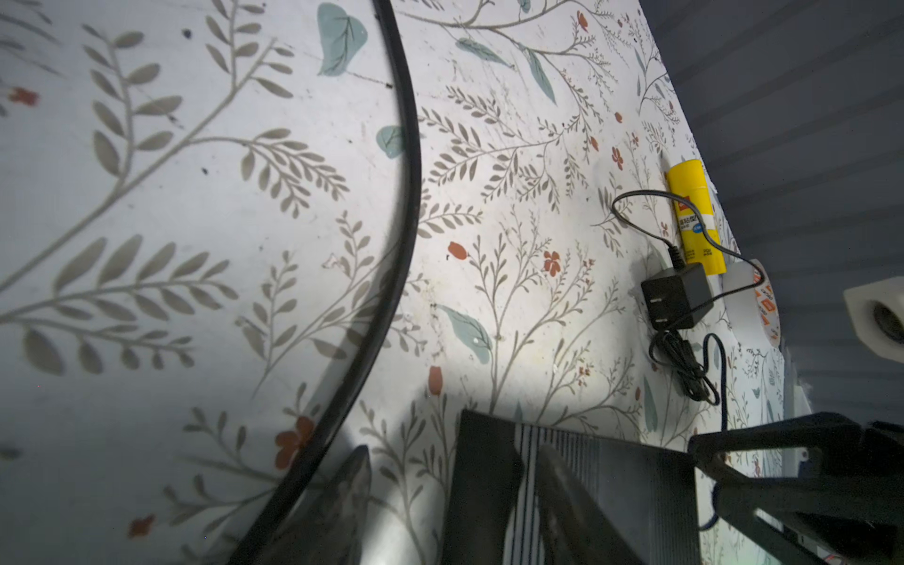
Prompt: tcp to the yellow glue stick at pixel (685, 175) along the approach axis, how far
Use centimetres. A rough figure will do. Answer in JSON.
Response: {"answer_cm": 23}

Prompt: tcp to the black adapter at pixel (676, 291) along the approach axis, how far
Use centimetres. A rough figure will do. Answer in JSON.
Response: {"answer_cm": 13}

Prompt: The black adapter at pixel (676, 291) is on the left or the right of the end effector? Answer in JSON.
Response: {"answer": "right"}

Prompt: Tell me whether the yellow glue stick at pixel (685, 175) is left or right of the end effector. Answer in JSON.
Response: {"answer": "right"}

